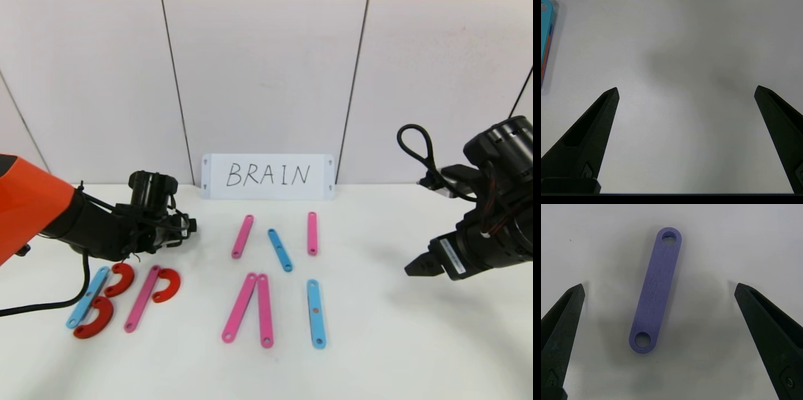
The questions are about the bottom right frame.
> I want to know how far the purple strip seen at column 655, row 290 is from the camera. Measure in inches. Spell it out.
Five inches.
> Compared to 2 inches, is the purple strip seen at column 655, row 290 wider?
No.
> How long is the purple strip seen at column 655, row 290 please? Measure in inches. Spell it out.
Three inches.
